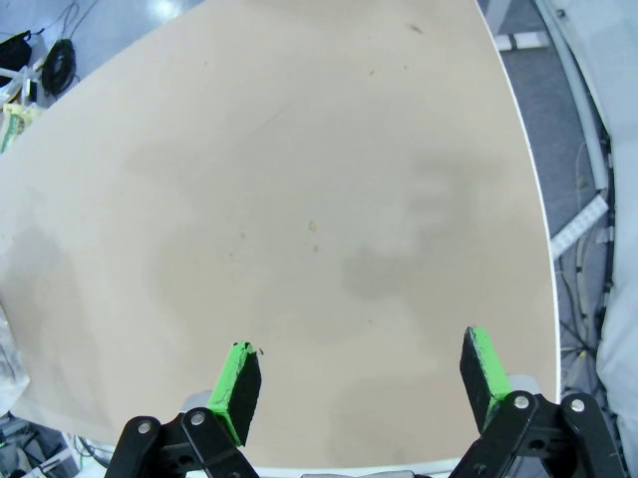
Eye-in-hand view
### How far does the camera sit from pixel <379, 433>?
13.5 inches.

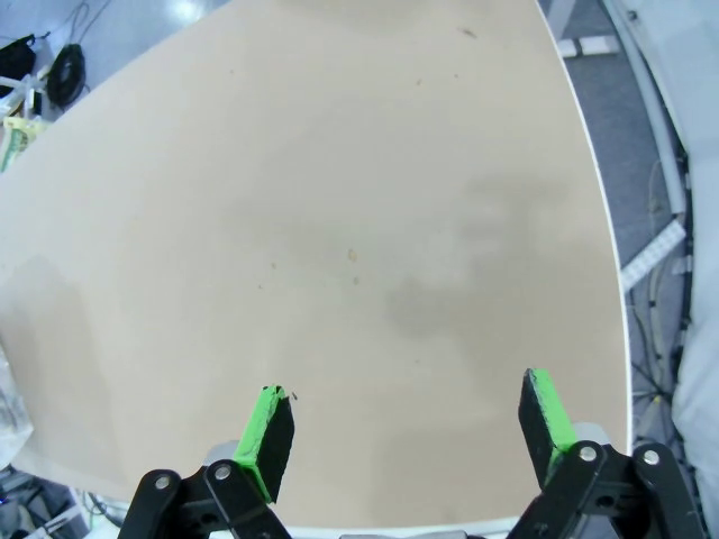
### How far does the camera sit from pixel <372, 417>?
14.0 inches.

